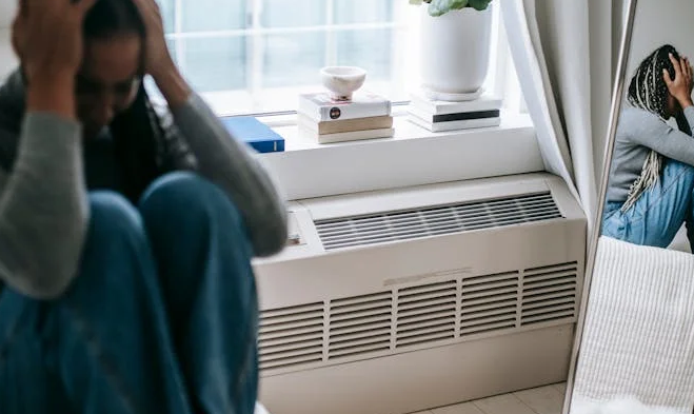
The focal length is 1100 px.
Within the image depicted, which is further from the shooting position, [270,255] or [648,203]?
[648,203]

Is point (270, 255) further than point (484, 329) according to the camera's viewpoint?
No

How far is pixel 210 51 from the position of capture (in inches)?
108

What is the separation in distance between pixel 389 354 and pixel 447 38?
77cm

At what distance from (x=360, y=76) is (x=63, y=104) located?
4.82ft

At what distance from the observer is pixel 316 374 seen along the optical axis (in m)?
2.52

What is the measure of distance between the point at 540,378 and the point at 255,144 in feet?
3.33

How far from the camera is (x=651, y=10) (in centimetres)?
236

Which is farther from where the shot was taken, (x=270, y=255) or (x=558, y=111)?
(x=558, y=111)

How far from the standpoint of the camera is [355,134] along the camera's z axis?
2585mm

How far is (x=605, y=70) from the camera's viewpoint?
265cm

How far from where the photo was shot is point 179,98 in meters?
1.28

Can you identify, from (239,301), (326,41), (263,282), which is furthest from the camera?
(326,41)

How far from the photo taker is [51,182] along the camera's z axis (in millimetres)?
1097

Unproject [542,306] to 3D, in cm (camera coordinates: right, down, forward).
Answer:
(49, 25, 275)

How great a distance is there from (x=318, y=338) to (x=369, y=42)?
88cm

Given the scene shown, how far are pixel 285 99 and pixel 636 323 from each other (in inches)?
41.0

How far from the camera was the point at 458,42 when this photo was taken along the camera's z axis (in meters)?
2.67

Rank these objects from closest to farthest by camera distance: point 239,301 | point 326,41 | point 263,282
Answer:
point 239,301 < point 263,282 < point 326,41

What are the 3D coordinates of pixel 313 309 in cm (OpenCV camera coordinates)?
(-8, 23, 246)

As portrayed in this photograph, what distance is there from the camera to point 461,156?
2722mm

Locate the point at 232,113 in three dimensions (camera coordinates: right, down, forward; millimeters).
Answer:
(-287, -234, 2745)

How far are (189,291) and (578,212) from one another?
66.7 inches
